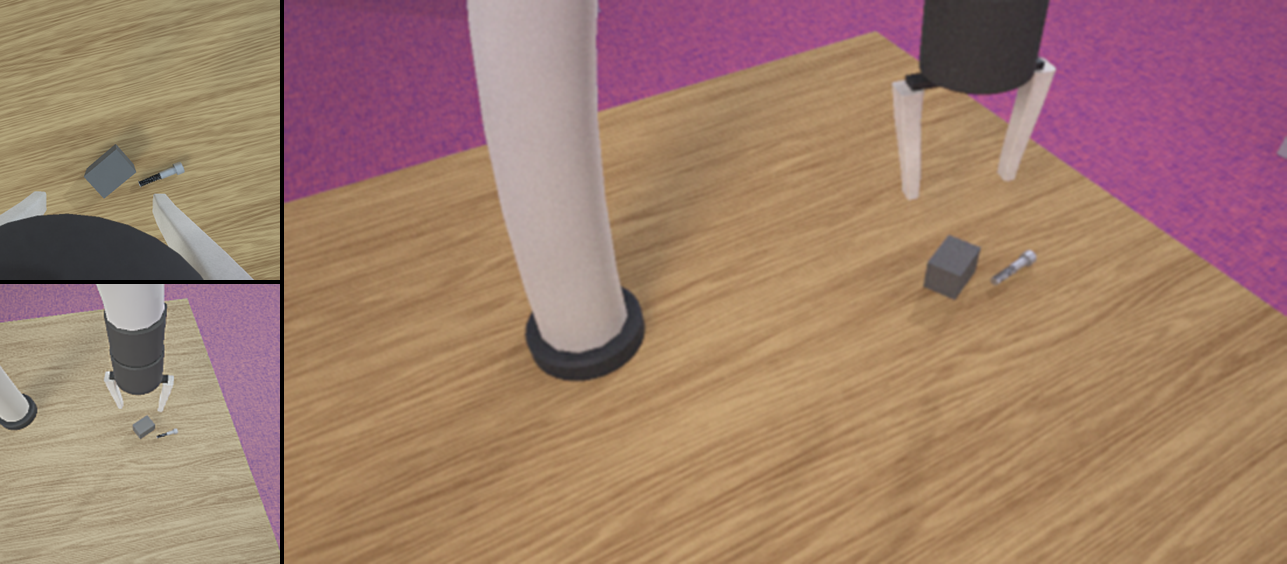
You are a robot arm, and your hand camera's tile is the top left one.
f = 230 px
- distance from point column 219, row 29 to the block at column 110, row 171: 17cm
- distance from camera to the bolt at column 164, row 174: 24cm
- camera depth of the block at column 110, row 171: 22cm
